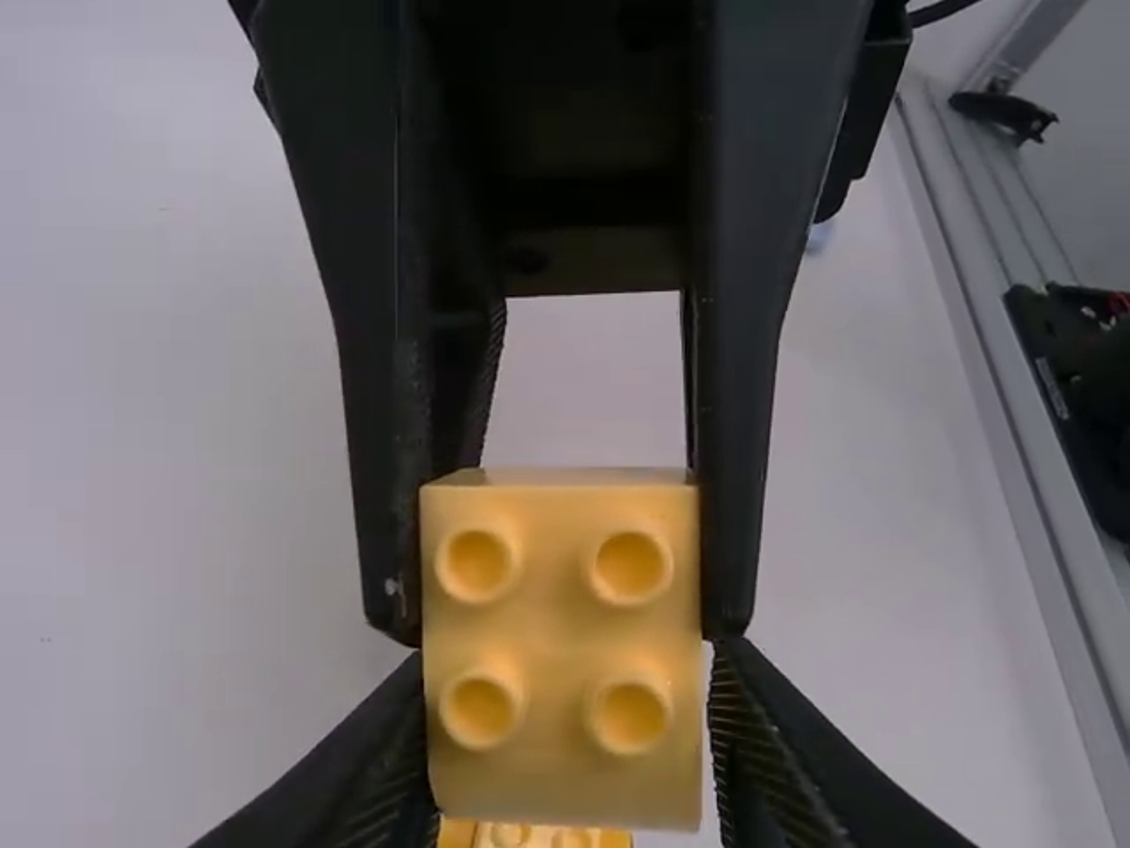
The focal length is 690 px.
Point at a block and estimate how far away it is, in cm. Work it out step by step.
Location: (562, 645)
Opposite edges: (422, 651), (703, 651)
Span in pixels = 703 - 422 = 281 px
Physical span ≈ 3.1 cm
Distance = focal length × physical span / span in pixels = 690 × 3.1 / 281 = 7.6 cm
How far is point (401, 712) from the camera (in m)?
0.072
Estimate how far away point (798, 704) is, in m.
0.073
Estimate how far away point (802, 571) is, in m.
0.310
